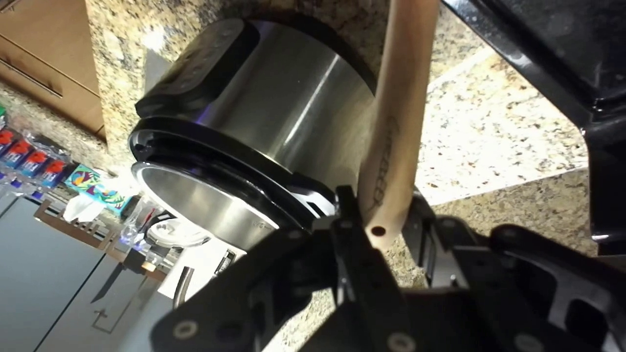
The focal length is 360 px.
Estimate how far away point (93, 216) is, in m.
1.41
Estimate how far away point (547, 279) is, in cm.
10.7
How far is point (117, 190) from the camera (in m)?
1.42
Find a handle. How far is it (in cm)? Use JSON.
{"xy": [390, 160], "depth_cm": 14.4}
